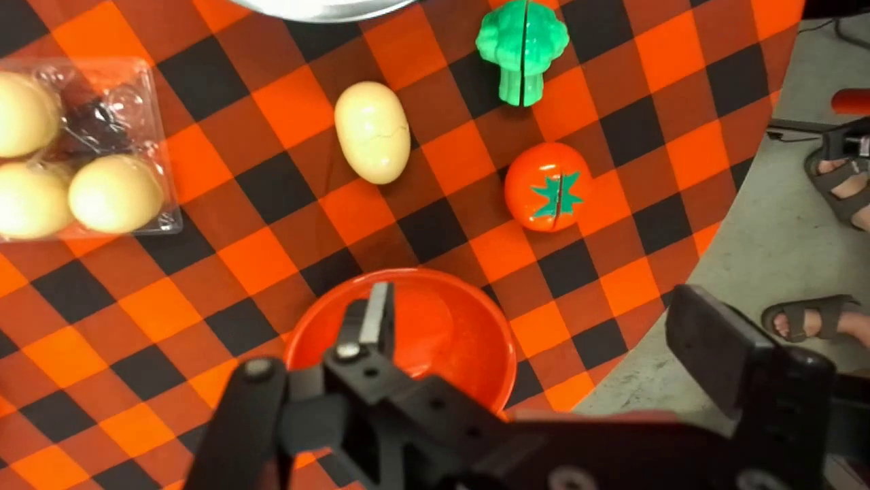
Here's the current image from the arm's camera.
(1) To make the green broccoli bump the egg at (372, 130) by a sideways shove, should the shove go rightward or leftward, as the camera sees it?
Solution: Leftward.
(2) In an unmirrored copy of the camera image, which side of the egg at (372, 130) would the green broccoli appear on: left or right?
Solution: Right.
